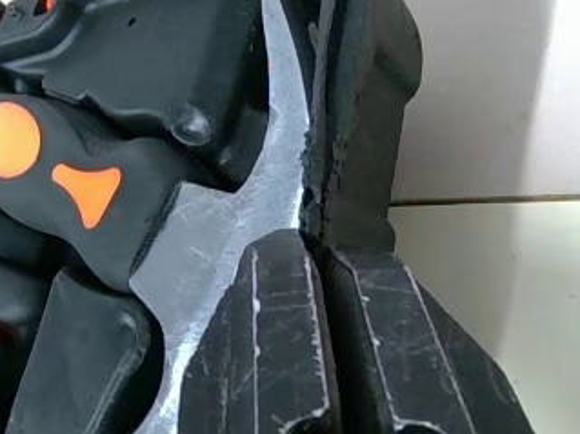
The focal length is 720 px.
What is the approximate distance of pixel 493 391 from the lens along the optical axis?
0.067 m

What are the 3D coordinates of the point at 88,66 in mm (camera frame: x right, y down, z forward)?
(-46, -35, 165)

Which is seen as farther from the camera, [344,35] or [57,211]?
[57,211]

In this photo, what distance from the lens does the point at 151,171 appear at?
0.137 m

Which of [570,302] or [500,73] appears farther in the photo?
[500,73]

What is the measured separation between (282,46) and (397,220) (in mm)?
41

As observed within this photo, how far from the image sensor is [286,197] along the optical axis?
0.379 feet

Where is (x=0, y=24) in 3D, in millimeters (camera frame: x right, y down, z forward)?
(-76, -51, 188)

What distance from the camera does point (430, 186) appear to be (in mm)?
143

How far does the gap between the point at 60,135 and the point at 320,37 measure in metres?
0.067

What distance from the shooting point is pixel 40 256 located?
16.2 cm

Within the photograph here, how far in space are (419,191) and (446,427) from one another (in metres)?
0.086

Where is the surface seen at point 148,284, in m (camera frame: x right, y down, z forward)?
(-0.026, 0.012, 0.130)

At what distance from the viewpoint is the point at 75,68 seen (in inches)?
6.60

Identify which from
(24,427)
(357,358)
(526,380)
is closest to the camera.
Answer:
(357,358)

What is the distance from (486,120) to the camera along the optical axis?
0.143m

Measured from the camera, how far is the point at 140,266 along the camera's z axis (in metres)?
0.132

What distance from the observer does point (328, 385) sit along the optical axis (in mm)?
65

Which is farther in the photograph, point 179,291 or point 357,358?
point 179,291

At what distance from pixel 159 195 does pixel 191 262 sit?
0.017 metres

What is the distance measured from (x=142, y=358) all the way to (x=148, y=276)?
15 mm

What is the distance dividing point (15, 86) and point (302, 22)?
92 mm

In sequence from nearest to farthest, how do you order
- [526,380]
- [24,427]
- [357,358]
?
[357,358] → [526,380] → [24,427]
